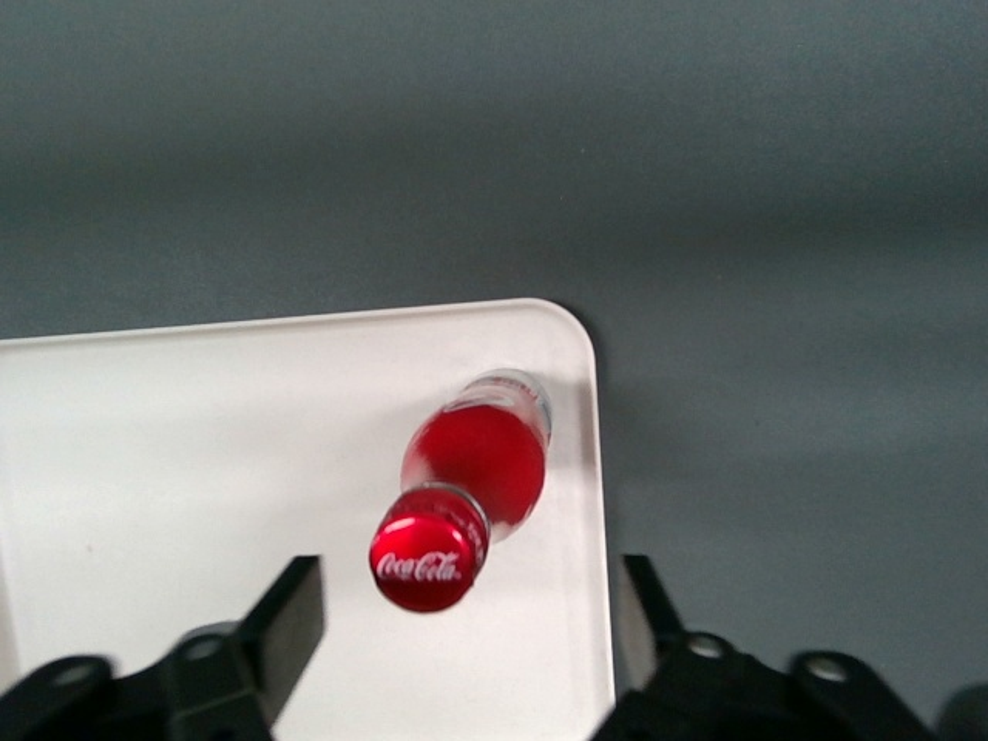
[request] In the real world, how wide is the red cap? Tell me briefly.
[reply] 2.6 cm wide.
[request] Roughly how far is the tray at (179,459) from the red cap at (429,541) in the actual scene? Tell me briefly.
[reply] I get 25.9 cm.
[request] Can you tell how far the red cap is from the camera? Tell me briefly.
[reply] 14.5 cm, roughly.
